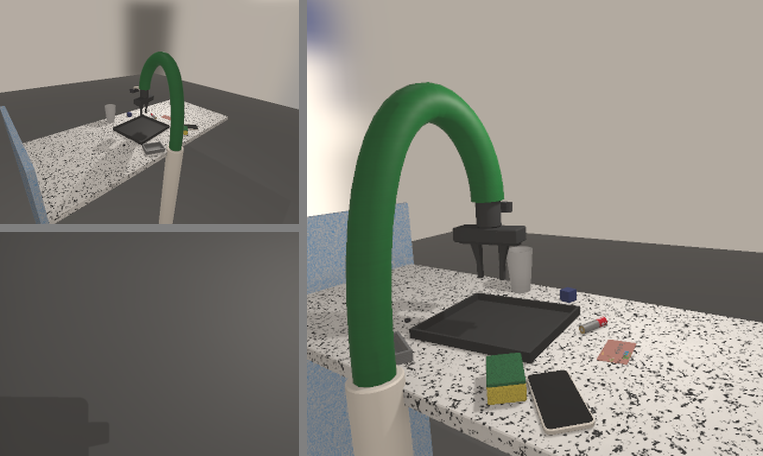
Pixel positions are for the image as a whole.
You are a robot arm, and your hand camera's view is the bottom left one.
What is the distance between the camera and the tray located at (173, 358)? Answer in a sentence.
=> From the lens, the tray located at (173, 358) is about 235 mm away.
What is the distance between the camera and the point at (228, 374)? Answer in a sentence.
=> From the lens, the point at (228, 374) is about 236 mm away.
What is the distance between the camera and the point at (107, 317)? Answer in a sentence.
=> From the lens, the point at (107, 317) is about 232 mm away.
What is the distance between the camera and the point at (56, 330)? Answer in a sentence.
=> From the lens, the point at (56, 330) is about 233 mm away.
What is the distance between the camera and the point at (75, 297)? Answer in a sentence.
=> From the lens, the point at (75, 297) is about 231 mm away.
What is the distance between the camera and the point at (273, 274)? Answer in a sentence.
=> From the lens, the point at (273, 274) is about 229 mm away.
